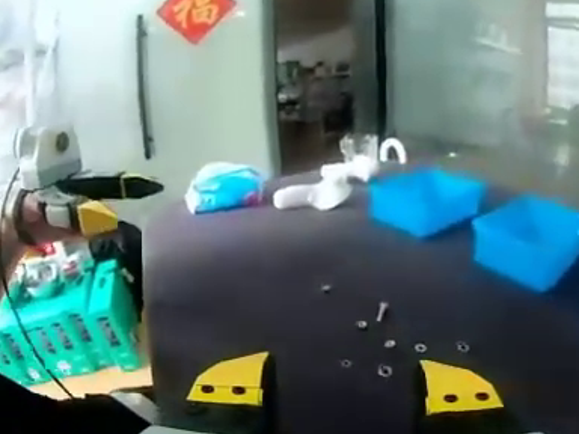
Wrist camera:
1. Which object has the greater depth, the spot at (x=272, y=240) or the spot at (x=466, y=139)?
spot at (x=466, y=139)
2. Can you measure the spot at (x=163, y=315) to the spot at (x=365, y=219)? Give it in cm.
33.0
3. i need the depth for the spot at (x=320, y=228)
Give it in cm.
47.9
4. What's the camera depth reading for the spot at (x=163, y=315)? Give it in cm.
31.7
